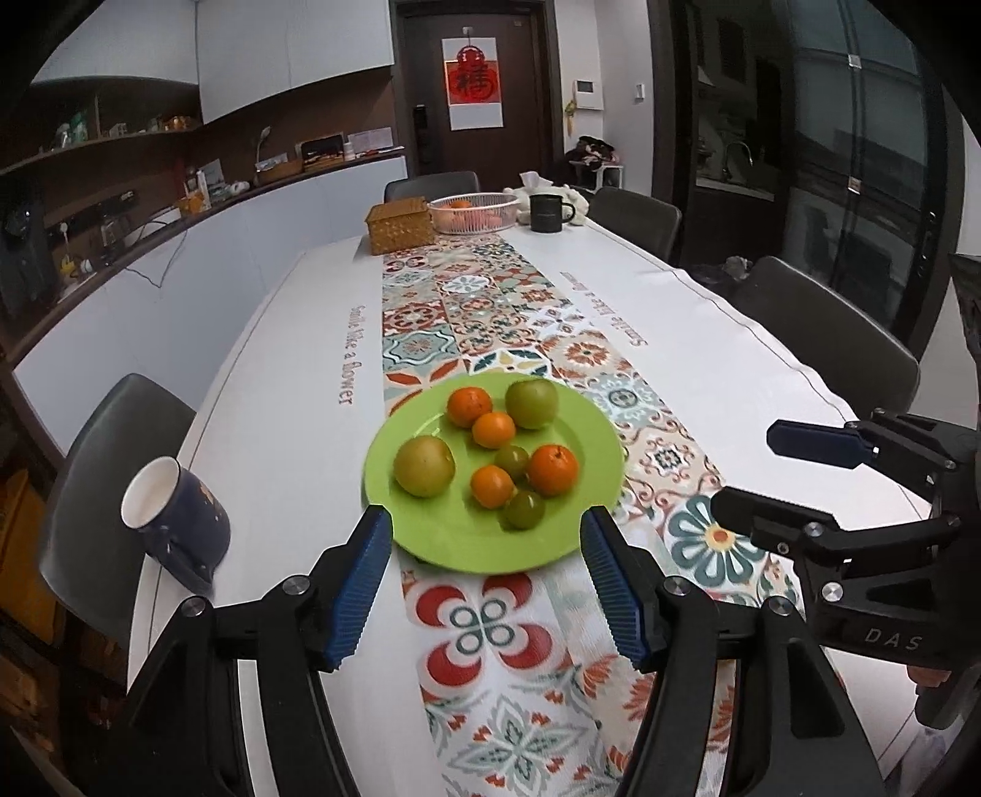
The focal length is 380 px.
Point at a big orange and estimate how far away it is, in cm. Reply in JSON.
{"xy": [553, 466], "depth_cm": 27.7}
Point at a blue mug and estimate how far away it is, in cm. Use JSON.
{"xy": [175, 513], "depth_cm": 21.4}
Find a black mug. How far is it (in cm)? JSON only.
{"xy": [546, 206], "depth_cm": 83.0}
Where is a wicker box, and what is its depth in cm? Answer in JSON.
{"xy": [396, 225], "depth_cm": 80.1}
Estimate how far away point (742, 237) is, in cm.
181.1
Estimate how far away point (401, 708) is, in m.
0.183
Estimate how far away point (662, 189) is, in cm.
156.2
